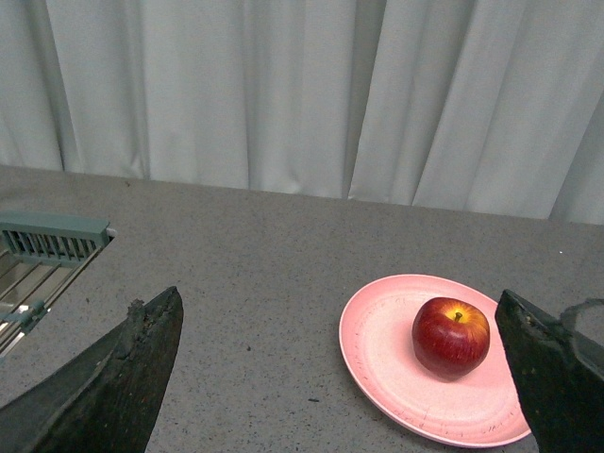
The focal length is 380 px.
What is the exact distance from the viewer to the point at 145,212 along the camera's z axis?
66.5 centimetres

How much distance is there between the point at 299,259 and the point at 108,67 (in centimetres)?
48.5

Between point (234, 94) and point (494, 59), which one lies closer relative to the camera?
point (494, 59)

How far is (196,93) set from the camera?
2.187ft

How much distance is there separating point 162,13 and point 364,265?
20.29 inches

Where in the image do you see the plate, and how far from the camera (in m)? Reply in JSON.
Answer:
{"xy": [377, 349], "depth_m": 0.436}

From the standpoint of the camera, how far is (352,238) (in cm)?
63.5

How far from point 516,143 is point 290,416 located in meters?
0.588

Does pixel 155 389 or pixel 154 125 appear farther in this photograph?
pixel 154 125

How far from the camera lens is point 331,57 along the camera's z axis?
0.608 meters

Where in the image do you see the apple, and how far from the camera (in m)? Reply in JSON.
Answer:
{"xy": [449, 336], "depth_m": 0.374}

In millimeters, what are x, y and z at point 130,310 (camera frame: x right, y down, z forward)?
(-39, 18, 85)

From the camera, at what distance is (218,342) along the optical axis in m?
0.439

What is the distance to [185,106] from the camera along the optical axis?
681mm

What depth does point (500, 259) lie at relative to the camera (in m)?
0.613

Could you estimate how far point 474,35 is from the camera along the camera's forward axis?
0.561 meters

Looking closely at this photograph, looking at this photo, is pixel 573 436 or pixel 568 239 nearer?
pixel 573 436

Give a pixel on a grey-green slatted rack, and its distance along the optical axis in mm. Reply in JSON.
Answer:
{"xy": [47, 245], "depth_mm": 640}

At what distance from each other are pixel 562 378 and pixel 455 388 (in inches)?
14.45

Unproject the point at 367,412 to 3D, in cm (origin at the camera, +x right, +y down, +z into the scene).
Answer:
(6.6, 18.1, 37.6)
